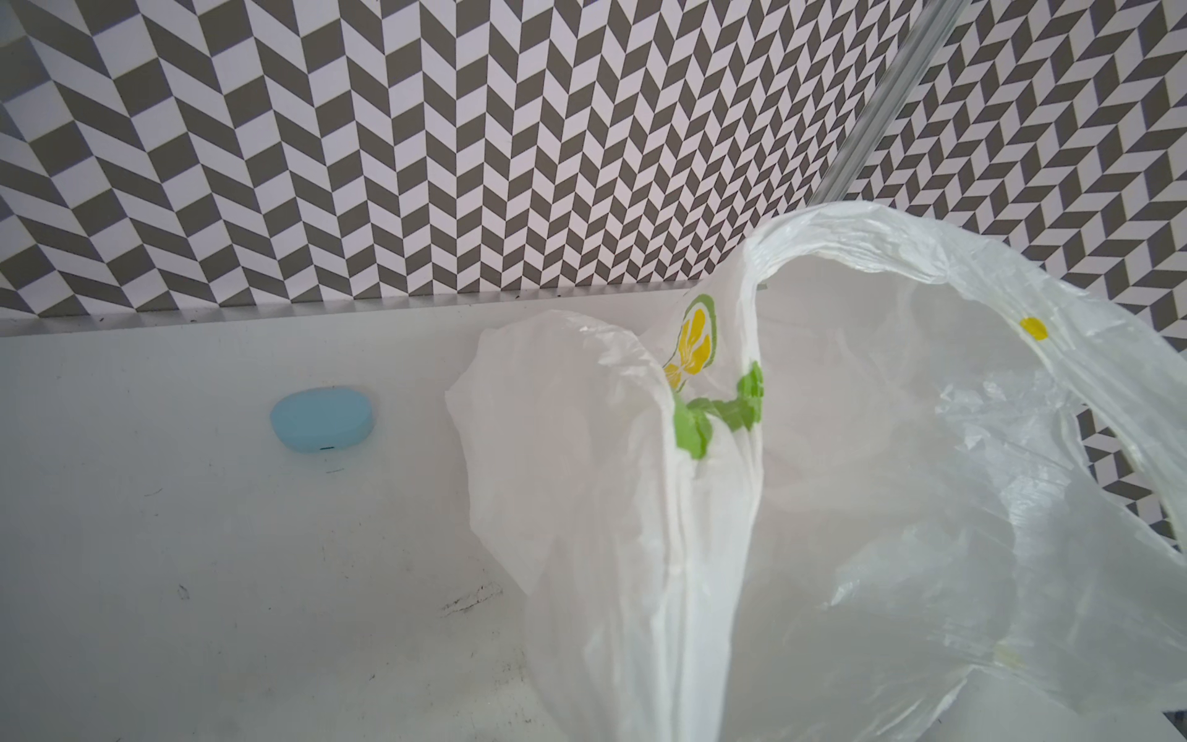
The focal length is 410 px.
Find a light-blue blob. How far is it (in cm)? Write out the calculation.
Position in the image: (323, 418)
Edge pixels: (318, 388), (326, 450)
Size in the image = √((326 − 318)² + (450 − 388)²) = 63 px
True size ≈ 4.9 cm
Distance = focal length × true size ÷ size in the image = 410 × 4.9 ÷ 63 = 31.9 cm
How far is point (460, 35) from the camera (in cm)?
31.2
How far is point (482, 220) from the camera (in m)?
0.424
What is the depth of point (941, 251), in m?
0.176
